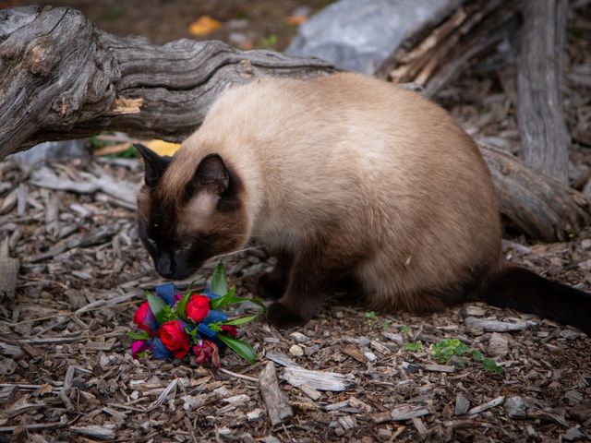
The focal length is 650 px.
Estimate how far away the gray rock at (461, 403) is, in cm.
323.0
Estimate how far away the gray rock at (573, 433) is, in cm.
300.4
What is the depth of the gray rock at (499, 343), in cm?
376.6
